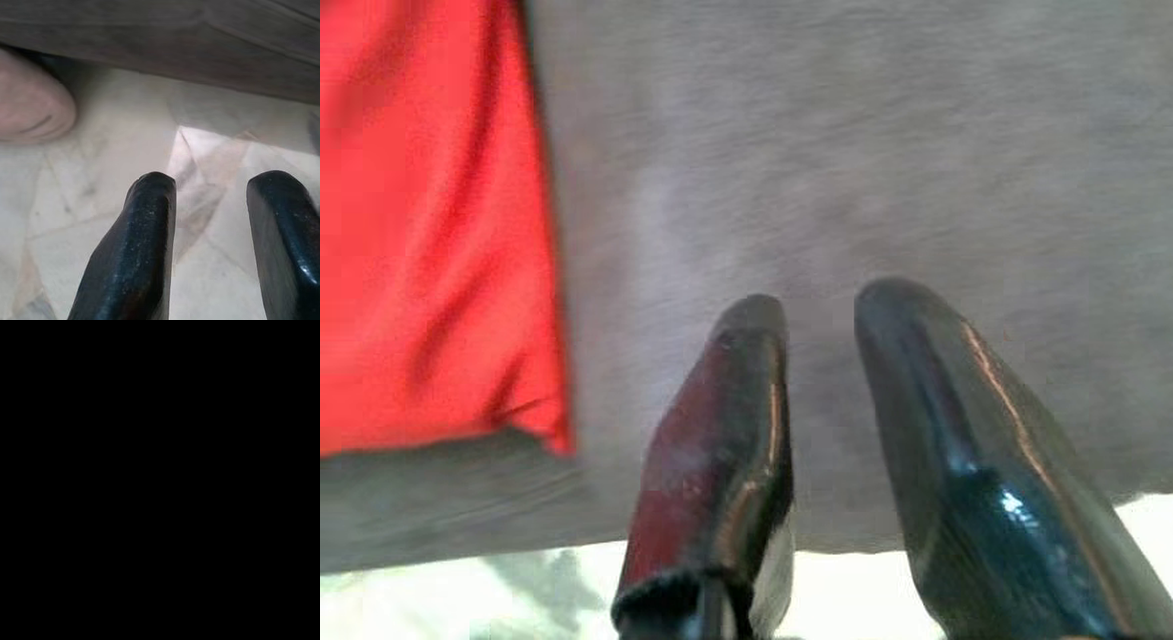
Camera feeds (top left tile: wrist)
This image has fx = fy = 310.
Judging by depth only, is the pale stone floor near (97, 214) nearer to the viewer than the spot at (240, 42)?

No

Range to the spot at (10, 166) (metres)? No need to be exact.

About 0.81 m

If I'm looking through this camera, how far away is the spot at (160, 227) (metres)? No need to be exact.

About 0.07 m

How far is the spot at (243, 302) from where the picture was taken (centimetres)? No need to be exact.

About 61 cm

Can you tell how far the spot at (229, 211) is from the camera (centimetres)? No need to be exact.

About 64 cm

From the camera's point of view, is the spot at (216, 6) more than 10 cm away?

Yes

